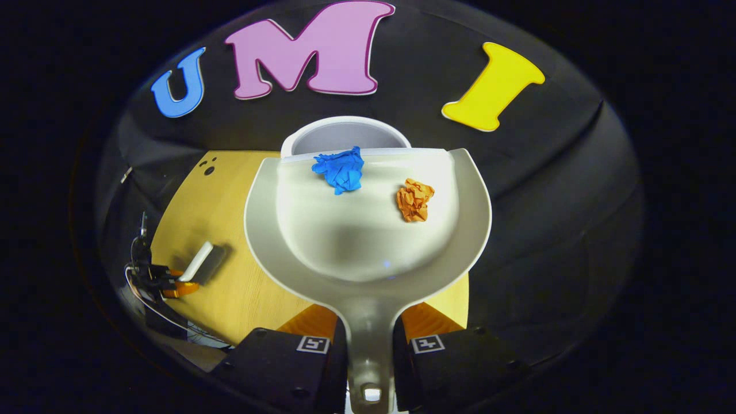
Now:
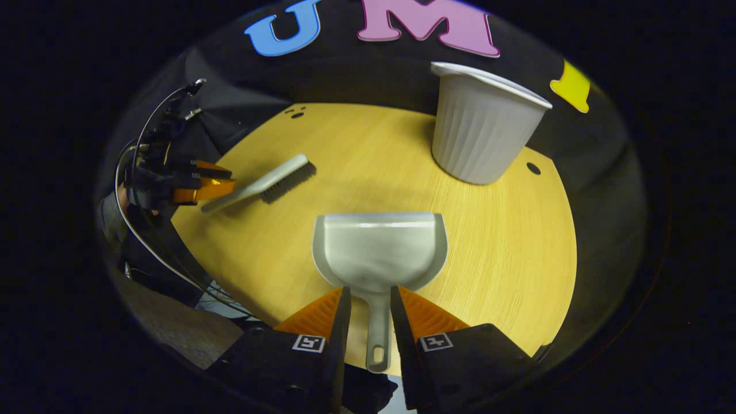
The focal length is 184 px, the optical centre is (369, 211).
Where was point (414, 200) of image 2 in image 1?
hidden
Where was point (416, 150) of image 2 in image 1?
hidden
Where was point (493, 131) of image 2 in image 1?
hidden
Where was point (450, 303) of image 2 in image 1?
hidden
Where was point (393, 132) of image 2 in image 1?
hidden
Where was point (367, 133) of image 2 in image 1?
hidden
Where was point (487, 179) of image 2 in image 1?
hidden
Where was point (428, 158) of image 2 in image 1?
hidden
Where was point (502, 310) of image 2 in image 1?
hidden
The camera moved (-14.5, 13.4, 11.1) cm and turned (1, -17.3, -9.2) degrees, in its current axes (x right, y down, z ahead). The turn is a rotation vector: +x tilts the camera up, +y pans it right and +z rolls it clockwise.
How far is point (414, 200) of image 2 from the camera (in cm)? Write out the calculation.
In image 1: hidden, so can't triangulate
Depth by eye ≈ 31.6 cm
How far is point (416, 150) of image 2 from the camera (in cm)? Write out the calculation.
In image 1: hidden, so can't triangulate
Depth by eye ≈ 38.6 cm
